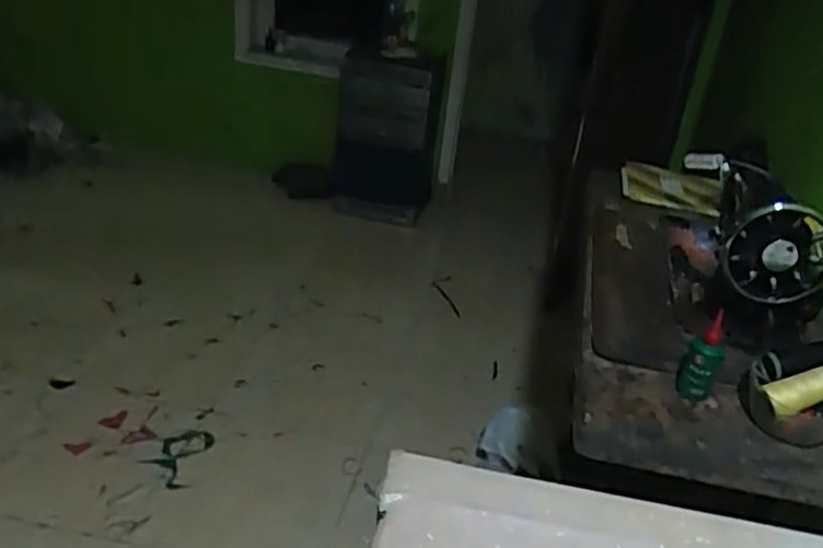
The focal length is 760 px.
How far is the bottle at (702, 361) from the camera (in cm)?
94.0
